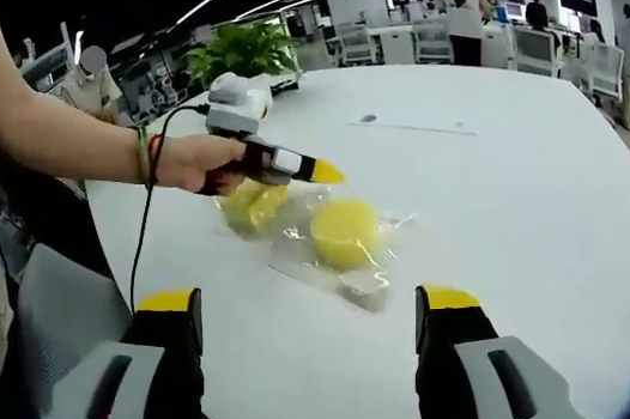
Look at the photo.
For the green potted plant to get to the rounder deep yellow block at 345,226, it must be dragged across the image to the right.
toward the green potted plant, the camera-relative depth direction for the rounder deep yellow block at 345,226: farther
